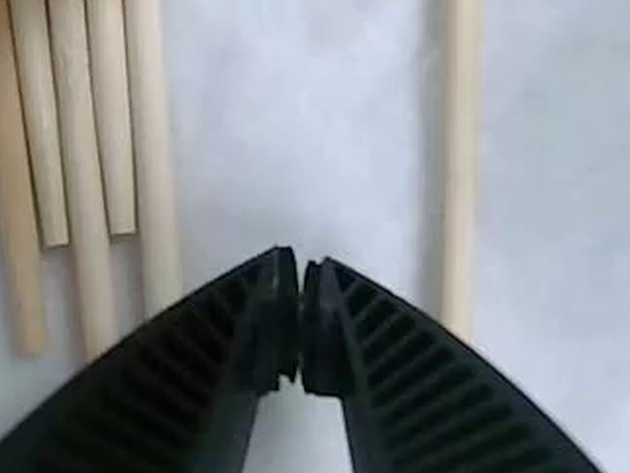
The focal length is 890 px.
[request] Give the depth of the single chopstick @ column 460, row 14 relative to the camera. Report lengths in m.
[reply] I'd say 0.14m.
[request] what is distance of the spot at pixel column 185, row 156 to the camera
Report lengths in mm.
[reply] The spot at pixel column 185, row 156 sits about 140mm away.
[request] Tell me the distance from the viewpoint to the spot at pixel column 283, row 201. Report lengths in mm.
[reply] Close to 140mm.
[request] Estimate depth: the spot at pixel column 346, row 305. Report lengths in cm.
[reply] Estimated at 12cm.
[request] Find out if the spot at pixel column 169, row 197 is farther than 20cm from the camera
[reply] no
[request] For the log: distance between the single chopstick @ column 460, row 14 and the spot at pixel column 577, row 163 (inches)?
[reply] Approximately 1in.
